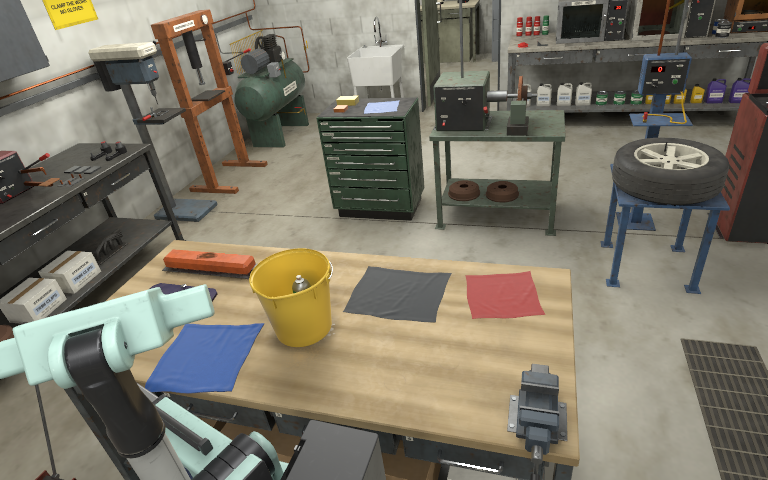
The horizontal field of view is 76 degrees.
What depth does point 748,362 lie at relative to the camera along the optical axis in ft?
8.492

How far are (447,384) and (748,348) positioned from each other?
2096mm

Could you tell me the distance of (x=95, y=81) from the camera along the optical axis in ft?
13.633

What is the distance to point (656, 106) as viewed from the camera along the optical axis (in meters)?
3.300

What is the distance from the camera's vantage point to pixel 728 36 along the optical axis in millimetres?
4643

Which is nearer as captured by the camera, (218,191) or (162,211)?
(162,211)

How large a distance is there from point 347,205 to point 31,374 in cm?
371.1

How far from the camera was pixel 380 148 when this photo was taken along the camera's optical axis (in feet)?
12.646

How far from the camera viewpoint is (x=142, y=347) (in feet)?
1.910

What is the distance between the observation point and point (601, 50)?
4.949m

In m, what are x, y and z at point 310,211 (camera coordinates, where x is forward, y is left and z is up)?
(4.523, 0.674, 0.261)

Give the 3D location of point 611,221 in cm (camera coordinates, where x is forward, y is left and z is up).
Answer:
(347.5, -160.2, 13.0)

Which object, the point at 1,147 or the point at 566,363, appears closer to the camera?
the point at 566,363

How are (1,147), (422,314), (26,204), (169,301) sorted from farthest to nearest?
(1,147) → (26,204) → (422,314) → (169,301)

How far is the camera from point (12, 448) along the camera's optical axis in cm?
263.3

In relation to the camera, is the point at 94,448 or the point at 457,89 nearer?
the point at 94,448

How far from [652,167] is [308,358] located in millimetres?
2258

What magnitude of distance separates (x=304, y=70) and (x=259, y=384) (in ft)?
19.012

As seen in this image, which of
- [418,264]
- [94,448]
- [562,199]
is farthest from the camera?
[562,199]

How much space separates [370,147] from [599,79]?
134.18 inches

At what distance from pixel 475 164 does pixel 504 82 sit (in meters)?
1.669

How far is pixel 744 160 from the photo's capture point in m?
3.246

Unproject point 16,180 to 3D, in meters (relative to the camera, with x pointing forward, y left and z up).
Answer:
(3.205, 2.387, 0.386)
